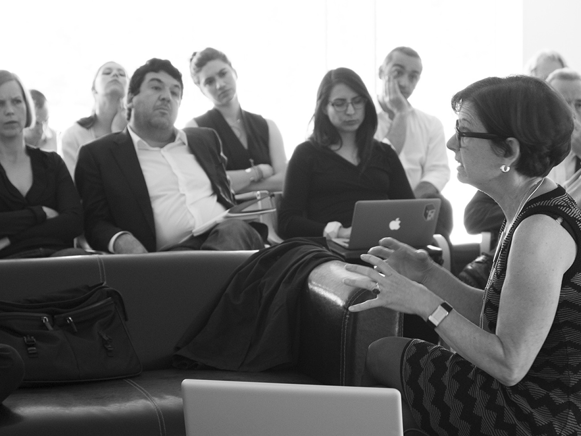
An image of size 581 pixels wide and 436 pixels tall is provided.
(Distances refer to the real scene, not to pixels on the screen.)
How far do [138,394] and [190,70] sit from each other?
8.96 ft

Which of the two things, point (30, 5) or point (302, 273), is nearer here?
point (302, 273)

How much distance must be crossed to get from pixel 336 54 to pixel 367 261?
5.34m

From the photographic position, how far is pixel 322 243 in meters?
3.17

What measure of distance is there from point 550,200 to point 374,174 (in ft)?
7.23

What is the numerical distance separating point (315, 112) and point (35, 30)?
9.74 ft

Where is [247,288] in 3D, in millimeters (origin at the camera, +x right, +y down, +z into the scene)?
(-142, 233, 2486)

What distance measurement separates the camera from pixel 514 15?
725cm

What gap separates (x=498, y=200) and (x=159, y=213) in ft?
6.55

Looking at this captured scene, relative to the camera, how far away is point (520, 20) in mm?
7176

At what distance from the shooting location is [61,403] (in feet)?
6.44

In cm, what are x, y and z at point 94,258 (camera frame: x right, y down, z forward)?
(-66, 14, 253)

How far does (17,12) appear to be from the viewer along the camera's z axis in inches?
221

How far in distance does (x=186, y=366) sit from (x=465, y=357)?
1119mm

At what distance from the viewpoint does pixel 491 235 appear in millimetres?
3812

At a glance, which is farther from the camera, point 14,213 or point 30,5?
point 30,5

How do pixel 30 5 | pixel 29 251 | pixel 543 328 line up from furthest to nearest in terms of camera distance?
pixel 30 5, pixel 29 251, pixel 543 328

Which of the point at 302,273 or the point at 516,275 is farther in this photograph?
the point at 302,273

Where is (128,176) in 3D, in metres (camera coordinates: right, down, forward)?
(-0.72, -0.18, 3.30)

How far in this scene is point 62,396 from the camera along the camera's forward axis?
2051mm

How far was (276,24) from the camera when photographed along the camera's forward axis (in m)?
6.55

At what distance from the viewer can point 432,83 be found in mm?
7256

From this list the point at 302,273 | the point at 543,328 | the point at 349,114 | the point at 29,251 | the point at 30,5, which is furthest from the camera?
the point at 30,5
